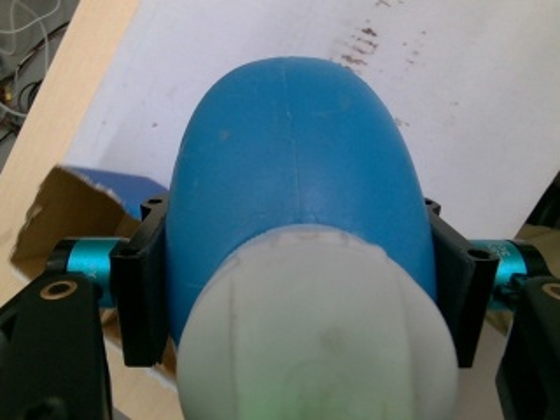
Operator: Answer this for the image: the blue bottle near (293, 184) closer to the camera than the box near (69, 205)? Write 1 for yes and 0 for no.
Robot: 1
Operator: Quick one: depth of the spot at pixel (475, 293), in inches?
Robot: Roughly 3.2 in.
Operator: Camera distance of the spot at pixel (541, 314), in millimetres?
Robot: Roughly 69 mm.
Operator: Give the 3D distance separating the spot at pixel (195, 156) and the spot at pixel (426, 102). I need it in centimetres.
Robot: Roughly 38.4 cm.
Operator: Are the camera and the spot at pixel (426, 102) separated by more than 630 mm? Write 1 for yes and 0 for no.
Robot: 0
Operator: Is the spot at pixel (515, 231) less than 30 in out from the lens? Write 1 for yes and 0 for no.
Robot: 1
